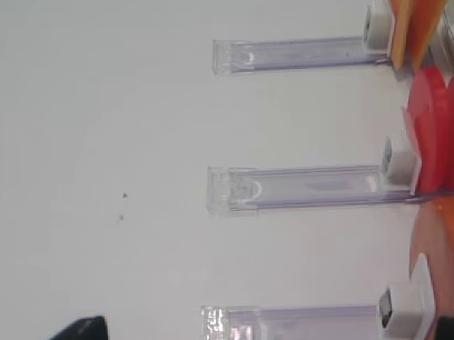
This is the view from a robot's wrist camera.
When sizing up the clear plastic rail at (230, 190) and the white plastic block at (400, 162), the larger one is the clear plastic rail.
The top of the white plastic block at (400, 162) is 4 centimeters above the table.
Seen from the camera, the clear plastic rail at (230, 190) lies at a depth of 40 centimeters.
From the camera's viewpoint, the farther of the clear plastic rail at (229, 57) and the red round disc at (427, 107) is the clear plastic rail.
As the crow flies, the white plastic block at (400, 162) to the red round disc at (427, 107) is 4 centimeters.
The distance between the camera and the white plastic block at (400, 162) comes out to 36 centimeters.
